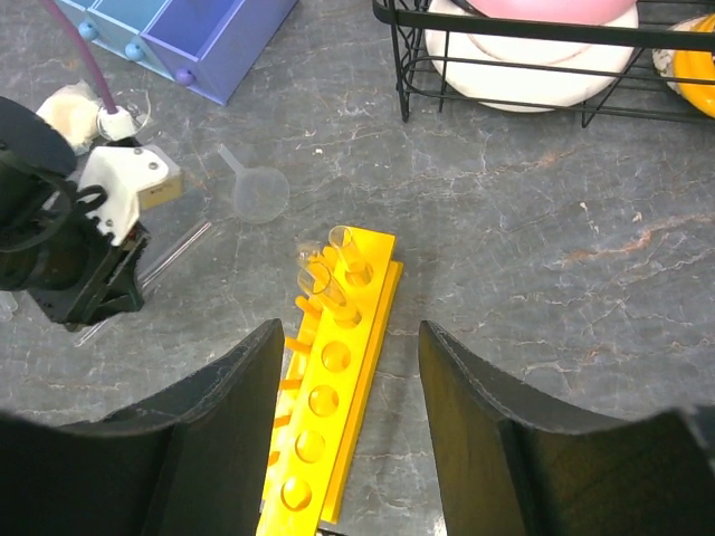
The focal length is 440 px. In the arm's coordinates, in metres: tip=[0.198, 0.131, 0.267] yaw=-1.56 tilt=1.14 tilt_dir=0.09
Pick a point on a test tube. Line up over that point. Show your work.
Test tube: pixel (349, 317)
Going straight down, the gripper lands at: (397, 368)
Offset right in the picture ≈ -0.028 m
Offset up in the picture ≈ 0.031 m
Picture right, in the arm's axes = (cos(yaw), sin(yaw)) = (cos(-1.56), sin(-1.56)) = (0.011, -1.000)
Picture up, in the arm's axes = (-sin(yaw), cos(yaw)) = (1.000, 0.011)
Move = offset right × picture right + offset up × picture up = -0.028 × (0.011, -1.000) + 0.031 × (1.000, 0.011) = (0.031, 0.028) m
New position = tip + move = (0.198, 0.131) + (0.031, 0.028) = (0.229, 0.159) m
Length of the move = √(0.031² + 0.028²) = 0.042 m
Lined up already (within 0.02 m)? 0.042 ≥ 0.02, so no
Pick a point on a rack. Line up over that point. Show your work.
Rack: pixel (637, 94)
Going straight down, the gripper lands at: (397, 368)
Offset right in the picture ≈ 0.246 m
Offset up in the picture ≈ 0.260 m
Picture right, in the arm's axes = (cos(yaw), sin(yaw)) = (cos(-1.56), sin(-1.56)) = (0.011, -1.000)
Picture up, in the arm's axes = (-sin(yaw), cos(yaw)) = (1.000, 0.011)
Move = offset right × picture right + offset up × picture up = 0.246 × (0.011, -1.000) + 0.260 × (1.000, 0.011) = (0.263, -0.243) m
New position = tip + move = (0.198, 0.131) + (0.263, -0.243) = (0.461, -0.112) m
Length of the move = √(0.263² + (-0.243)²) = 0.358 m
Lined up already (within 0.02 m)? 0.358 ≥ 0.02, so no
